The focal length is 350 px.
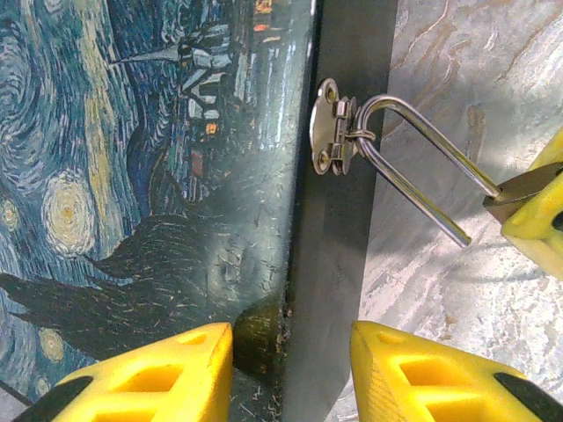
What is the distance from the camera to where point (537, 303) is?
131 mm

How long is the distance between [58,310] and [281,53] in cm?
12.1

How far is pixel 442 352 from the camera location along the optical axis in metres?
0.070

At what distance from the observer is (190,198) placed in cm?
9.3

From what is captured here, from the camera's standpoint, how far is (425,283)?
0.490 ft

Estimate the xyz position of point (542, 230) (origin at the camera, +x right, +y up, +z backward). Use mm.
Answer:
(64, -5, -85)

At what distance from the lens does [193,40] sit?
0.286 ft

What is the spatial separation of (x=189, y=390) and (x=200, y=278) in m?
0.037

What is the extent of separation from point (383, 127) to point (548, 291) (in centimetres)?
9.1

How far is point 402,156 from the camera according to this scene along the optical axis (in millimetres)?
150

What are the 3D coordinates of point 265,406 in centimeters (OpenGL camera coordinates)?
(-0.5, -4.9, -8.6)

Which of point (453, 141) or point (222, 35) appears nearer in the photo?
point (222, 35)

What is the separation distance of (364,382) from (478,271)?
0.284 feet

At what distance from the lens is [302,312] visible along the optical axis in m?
0.088

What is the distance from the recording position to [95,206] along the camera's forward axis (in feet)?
0.368

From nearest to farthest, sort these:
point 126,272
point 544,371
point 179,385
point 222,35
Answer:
1. point 179,385
2. point 222,35
3. point 126,272
4. point 544,371

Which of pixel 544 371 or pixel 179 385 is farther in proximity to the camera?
pixel 544 371

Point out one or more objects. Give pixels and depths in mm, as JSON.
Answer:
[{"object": "painted box", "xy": [132, 176], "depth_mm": 103}]
